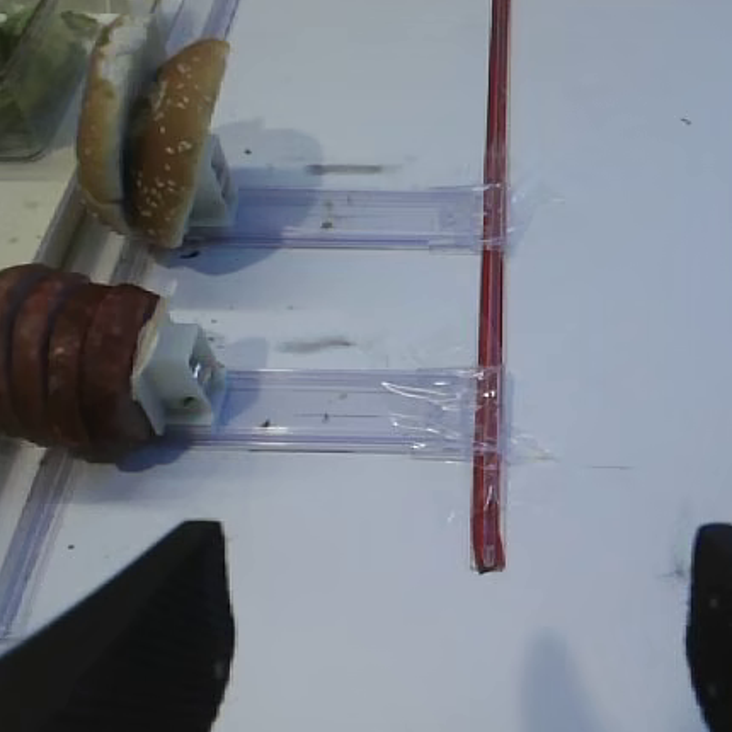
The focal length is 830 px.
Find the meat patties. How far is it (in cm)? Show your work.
Location: (55, 363)
Endpoints: (42, 447), (81, 276)
Size in the image = sqrt((81 - 42)^2 + (447 - 276)^2) = 175 px
True size: about 6.0 cm
Depth = focal length * true size / size in the image = 830 * 6.0 / 175 = 28.5 cm
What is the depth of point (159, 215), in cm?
33.1
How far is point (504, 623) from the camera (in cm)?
27.3
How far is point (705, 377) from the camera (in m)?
0.33
